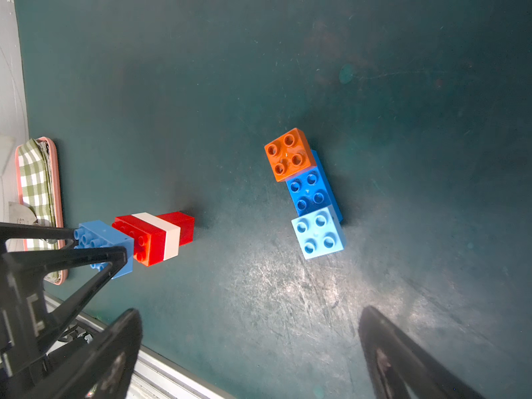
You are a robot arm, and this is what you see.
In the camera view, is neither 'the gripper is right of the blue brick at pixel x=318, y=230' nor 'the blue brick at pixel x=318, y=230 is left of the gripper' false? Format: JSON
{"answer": "no"}
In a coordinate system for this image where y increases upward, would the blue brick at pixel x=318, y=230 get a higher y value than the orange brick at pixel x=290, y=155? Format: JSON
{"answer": "no"}
